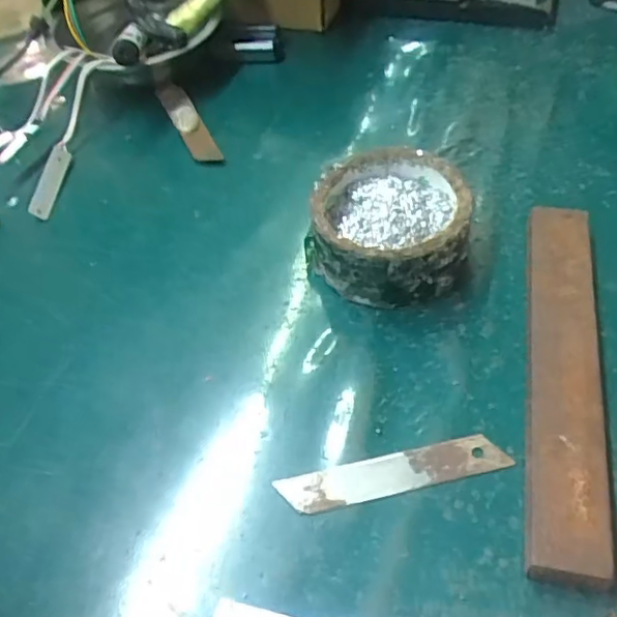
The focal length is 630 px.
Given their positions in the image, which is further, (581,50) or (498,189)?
(581,50)

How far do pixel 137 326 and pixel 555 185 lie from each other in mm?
260

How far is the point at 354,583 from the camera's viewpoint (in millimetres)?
252

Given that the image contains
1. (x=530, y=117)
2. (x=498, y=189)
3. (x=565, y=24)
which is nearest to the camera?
(x=498, y=189)

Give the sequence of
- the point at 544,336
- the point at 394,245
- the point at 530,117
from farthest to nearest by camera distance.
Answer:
the point at 530,117 > the point at 394,245 > the point at 544,336

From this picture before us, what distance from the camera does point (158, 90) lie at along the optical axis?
469 mm

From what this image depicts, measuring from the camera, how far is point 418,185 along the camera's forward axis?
356 mm

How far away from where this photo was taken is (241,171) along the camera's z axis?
41.5 centimetres

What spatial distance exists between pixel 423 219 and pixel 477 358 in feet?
0.26

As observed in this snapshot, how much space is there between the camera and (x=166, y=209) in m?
0.40

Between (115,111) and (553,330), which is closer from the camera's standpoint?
(553,330)

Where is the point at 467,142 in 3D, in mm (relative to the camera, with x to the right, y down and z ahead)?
(104, -109, 415)

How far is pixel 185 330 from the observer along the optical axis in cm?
33.6

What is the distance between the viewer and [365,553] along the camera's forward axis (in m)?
0.26

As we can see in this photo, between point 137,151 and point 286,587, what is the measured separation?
308 mm

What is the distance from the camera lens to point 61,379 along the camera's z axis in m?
0.32

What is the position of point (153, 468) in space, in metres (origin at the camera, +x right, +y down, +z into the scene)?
(-0.071, 0.073, 0.289)

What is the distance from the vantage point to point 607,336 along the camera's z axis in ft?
1.03

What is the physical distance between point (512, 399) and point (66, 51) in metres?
0.38

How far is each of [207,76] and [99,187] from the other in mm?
123

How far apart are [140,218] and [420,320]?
18.8 centimetres

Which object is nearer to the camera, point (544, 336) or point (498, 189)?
point (544, 336)

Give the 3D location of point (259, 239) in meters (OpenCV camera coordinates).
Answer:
(-0.029, -0.041, 0.377)
